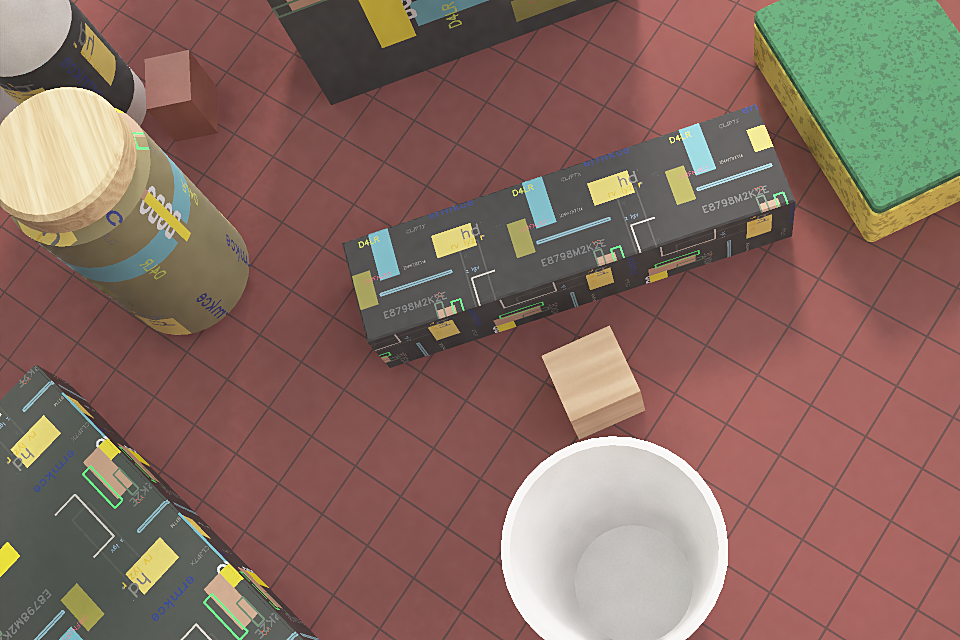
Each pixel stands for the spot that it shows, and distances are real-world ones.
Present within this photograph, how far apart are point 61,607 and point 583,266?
257 millimetres

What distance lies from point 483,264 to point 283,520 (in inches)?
5.57

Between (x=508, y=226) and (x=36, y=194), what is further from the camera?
(x=508, y=226)

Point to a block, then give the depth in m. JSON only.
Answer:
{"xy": [181, 96], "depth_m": 0.598}

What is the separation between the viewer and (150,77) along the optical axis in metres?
0.604

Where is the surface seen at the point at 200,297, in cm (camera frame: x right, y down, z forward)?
(-12.2, -1.0, 56.2)

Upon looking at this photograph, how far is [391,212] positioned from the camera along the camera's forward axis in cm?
59.6

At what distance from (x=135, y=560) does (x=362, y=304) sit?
14.1cm

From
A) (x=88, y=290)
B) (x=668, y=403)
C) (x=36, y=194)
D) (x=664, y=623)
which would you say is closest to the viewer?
(x=36, y=194)

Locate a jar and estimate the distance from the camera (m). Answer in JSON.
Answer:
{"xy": [119, 211], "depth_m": 0.486}

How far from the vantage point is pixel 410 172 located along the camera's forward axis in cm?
60.0

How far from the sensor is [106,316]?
60.6 cm

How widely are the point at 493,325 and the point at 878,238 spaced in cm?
16.8

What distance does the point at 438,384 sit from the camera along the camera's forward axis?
22.21 inches

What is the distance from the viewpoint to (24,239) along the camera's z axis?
24.72 inches

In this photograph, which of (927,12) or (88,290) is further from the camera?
(88,290)

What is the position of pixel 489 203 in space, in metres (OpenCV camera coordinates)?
(0.004, -0.049, 0.545)

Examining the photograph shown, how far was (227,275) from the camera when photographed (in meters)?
0.571

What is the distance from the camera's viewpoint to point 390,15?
56.8 cm
